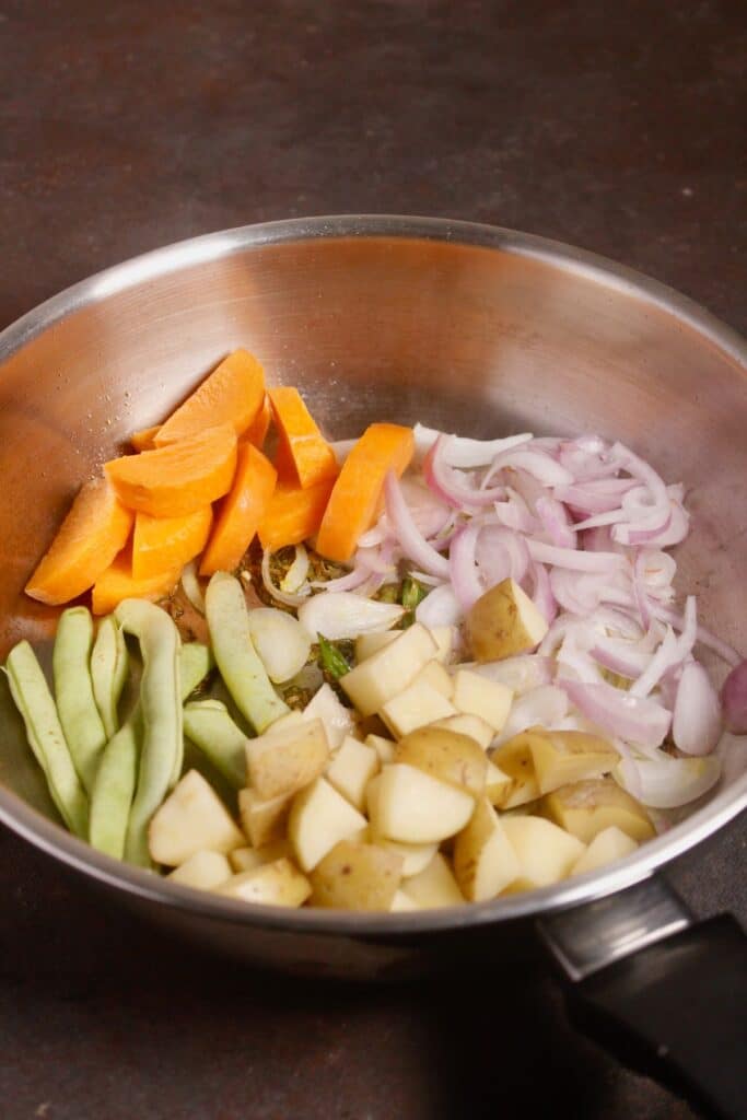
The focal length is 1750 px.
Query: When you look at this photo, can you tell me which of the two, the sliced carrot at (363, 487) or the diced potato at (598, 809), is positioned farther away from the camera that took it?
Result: The sliced carrot
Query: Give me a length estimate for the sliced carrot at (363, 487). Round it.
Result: 5 cm
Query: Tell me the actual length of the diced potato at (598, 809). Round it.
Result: 3 cm
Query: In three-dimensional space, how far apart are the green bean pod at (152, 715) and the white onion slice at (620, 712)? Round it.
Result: 13 cm
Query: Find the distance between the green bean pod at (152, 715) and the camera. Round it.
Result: 48 cm
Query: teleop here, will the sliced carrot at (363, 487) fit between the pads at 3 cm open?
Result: Yep
